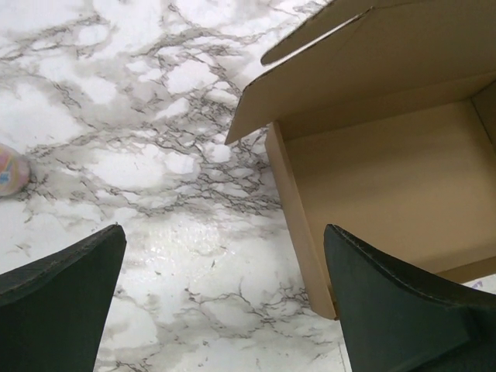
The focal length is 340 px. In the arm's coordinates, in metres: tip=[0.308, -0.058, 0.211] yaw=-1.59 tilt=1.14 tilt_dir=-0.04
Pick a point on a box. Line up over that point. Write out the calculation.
Box: at (418, 162)
Spot straight below the gripper: (222, 259)
Gap right in the image ≈ 0.216 m
Gap up in the image ≈ 0.105 m
Image right, in the arm's axes = (cos(yaw), sin(yaw)) = (cos(-1.59), sin(-1.59)) = (-0.019, -1.000)
Image up, in the arm's axes = (-sin(yaw), cos(yaw)) = (1.000, -0.019)
Move = gap right × image right + gap up × image up = 0.216 × (-0.019, -1.000) + 0.105 × (1.000, -0.019) = (0.101, -0.218) m
Target = tip + move = (0.308, -0.058) + (0.101, -0.218) = (0.409, -0.276) m
Distance to move = √(0.101² + (-0.218)²) = 0.240 m
Already lined up (within 0.02 m)? 0.240 ≥ 0.02, so no
